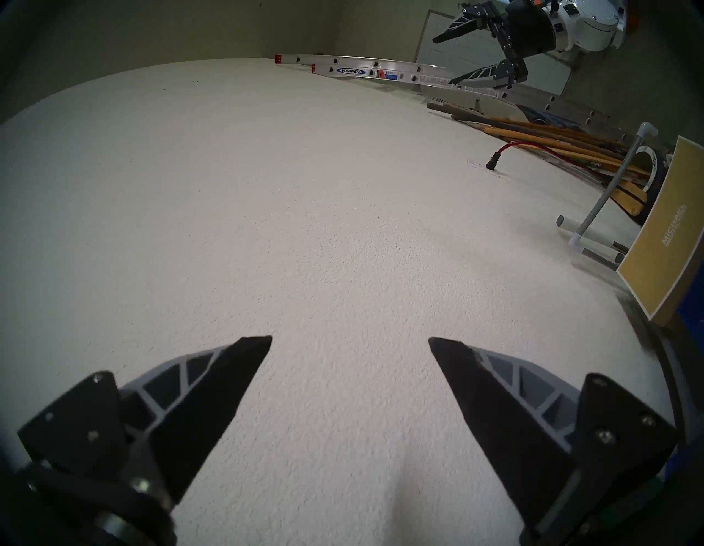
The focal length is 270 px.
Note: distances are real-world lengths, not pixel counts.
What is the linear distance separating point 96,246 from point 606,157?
6.759 ft

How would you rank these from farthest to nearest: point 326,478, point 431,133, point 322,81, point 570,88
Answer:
point 570,88
point 322,81
point 431,133
point 326,478

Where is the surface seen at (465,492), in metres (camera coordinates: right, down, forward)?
(0.091, 0.175, 0.182)

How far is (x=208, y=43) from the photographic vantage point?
5.352 feet

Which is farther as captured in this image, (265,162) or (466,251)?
(265,162)

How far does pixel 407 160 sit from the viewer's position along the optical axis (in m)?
0.719

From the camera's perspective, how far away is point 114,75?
108.8 cm

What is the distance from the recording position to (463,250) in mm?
438

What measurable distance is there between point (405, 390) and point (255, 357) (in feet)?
0.596

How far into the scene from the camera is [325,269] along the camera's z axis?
33.5 cm

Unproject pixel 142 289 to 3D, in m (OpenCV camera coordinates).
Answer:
(-0.217, 0.019, 0.254)

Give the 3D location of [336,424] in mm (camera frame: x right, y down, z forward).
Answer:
(-11, 123, 206)

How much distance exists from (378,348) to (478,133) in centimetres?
156.6

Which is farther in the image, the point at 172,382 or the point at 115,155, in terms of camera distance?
the point at 115,155

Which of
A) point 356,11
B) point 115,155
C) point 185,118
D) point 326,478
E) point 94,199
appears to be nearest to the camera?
point 326,478

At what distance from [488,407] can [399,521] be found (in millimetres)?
165

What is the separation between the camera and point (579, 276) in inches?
18.44

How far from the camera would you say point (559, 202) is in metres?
0.797

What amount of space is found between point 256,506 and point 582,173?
222.2 cm

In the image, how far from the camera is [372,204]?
485 mm

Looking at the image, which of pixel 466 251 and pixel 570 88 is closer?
pixel 466 251

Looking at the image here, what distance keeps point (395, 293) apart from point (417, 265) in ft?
0.241

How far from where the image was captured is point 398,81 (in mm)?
1719
